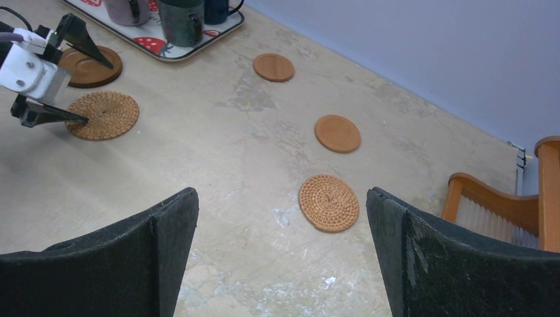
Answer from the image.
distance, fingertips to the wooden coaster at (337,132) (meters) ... 0.418
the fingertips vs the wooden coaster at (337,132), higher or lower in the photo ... lower
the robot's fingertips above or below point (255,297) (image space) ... above
